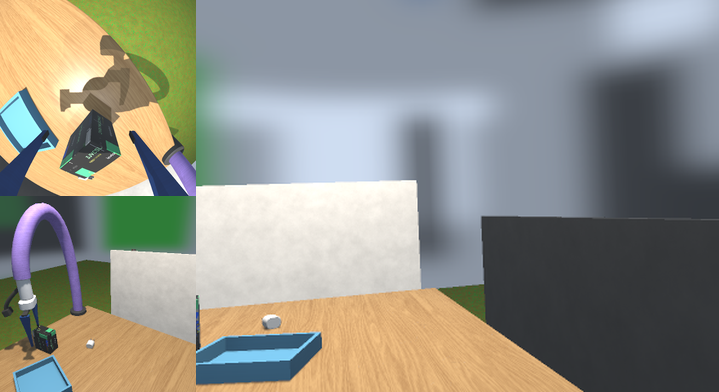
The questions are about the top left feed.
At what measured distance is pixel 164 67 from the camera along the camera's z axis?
86.5cm

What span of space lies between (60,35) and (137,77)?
5.97 inches

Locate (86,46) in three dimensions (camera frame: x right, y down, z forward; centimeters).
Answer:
(-1.8, -8.3, 13.9)

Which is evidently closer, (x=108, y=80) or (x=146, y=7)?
(x=108, y=80)

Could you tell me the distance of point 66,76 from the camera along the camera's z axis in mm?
152

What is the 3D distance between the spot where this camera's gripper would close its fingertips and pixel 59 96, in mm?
87

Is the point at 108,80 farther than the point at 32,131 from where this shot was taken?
No

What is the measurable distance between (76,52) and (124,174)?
36.2 centimetres

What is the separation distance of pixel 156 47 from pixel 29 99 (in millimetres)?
1143

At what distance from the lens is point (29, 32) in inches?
4.84

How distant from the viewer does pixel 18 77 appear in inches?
5.77

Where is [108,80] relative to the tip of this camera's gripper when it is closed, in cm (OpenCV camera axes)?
(3.1, -7.4, 4.1)

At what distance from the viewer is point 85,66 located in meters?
0.148

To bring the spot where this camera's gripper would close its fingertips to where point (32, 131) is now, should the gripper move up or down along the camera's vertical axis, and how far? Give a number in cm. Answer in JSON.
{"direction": "down", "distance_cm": 3.2}

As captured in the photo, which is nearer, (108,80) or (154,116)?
(108,80)

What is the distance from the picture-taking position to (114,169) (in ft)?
0.732

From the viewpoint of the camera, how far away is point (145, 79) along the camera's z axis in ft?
2.961

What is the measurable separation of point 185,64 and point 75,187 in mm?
1612

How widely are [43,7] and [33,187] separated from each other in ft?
2.747

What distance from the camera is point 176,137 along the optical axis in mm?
1174

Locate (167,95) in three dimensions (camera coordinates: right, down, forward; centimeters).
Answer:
(84.8, -3.2, 95.6)

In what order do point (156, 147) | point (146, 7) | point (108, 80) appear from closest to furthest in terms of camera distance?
point (108, 80)
point (156, 147)
point (146, 7)

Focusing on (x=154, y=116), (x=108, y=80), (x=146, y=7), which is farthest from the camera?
(x=146, y=7)

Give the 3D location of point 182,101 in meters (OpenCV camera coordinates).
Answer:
(1.191, 0.043, 0.987)

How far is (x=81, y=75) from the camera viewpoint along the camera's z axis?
0.152 meters

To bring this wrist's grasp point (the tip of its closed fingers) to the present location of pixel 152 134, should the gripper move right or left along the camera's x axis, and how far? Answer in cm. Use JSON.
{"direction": "right", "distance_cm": 14.4}

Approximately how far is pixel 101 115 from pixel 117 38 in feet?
2.882
